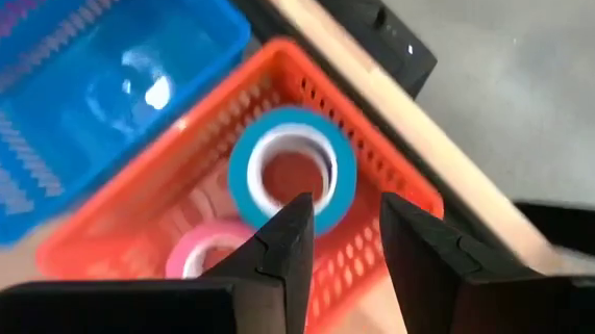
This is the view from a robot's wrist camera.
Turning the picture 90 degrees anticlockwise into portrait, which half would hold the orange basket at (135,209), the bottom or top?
bottom
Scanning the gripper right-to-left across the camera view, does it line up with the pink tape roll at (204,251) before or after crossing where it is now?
after
